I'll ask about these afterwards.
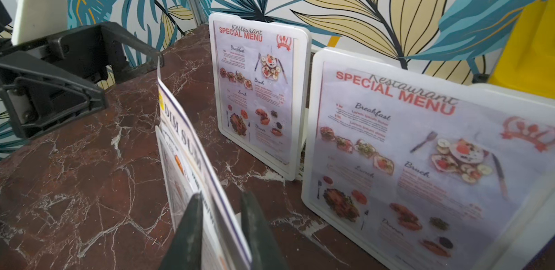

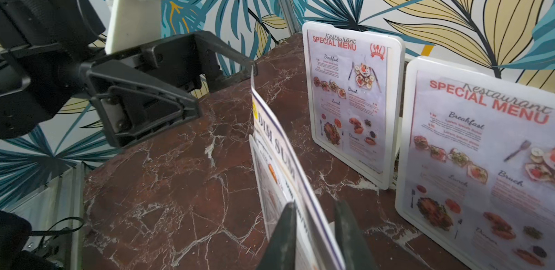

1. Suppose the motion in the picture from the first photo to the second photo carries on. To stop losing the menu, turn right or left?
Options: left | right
right
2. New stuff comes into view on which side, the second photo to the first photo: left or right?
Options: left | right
right
